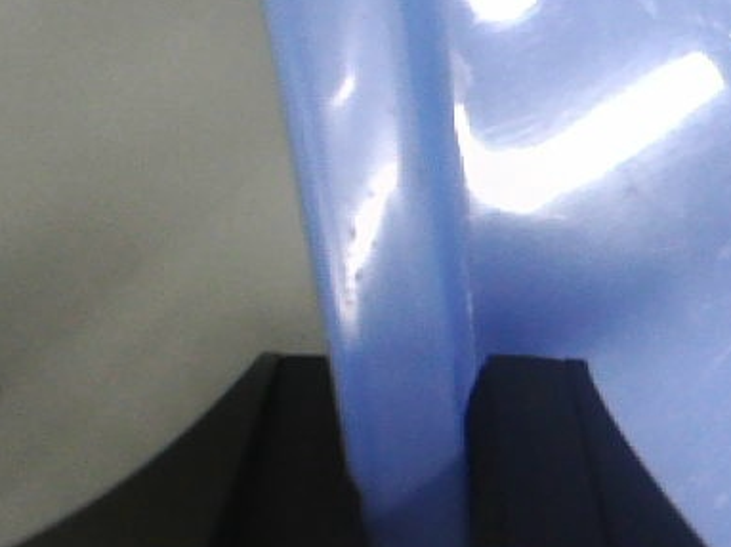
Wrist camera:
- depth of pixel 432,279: 9.4 cm.
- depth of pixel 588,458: 9.0 cm.
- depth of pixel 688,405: 14.8 cm.
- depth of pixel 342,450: 9.5 cm.
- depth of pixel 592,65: 13.1 cm.
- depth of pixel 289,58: 8.9 cm.
